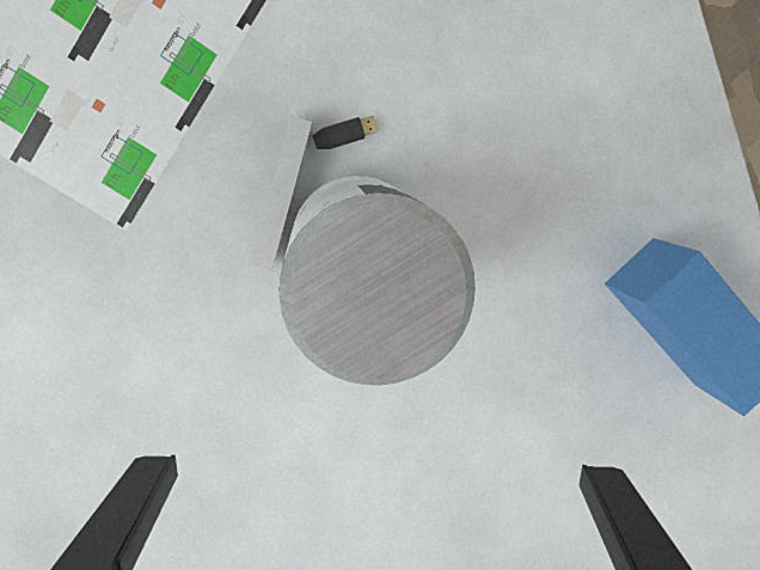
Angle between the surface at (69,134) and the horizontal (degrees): 0
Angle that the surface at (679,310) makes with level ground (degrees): 0
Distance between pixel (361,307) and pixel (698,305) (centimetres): 18.8
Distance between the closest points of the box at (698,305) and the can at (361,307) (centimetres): 10.5
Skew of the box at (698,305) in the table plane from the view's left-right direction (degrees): 46
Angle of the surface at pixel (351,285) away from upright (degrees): 90
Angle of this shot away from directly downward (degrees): 14
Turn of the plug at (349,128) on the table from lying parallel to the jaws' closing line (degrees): 18
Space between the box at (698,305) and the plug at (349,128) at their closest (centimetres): 14.9
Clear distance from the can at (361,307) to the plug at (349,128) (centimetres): 1.5
